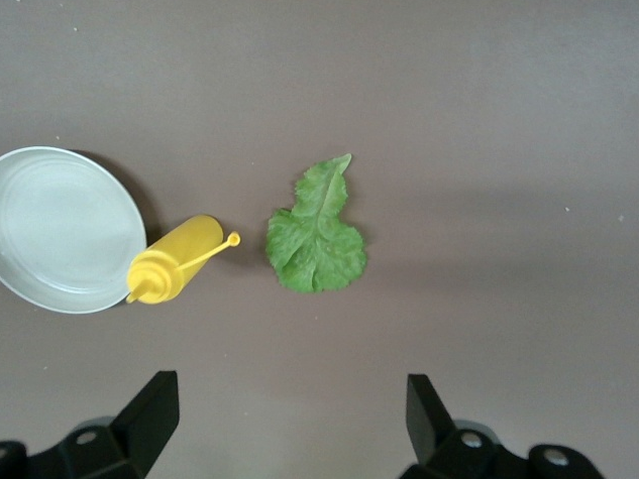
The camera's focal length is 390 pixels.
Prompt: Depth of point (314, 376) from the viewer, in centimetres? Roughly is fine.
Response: 52

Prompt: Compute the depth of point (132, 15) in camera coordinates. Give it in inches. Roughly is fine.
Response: 16

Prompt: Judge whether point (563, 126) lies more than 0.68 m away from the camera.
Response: Nope.

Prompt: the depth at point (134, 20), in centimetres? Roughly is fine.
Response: 40

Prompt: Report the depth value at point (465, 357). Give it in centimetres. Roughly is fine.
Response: 51

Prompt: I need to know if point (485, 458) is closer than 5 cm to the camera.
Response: Nope.

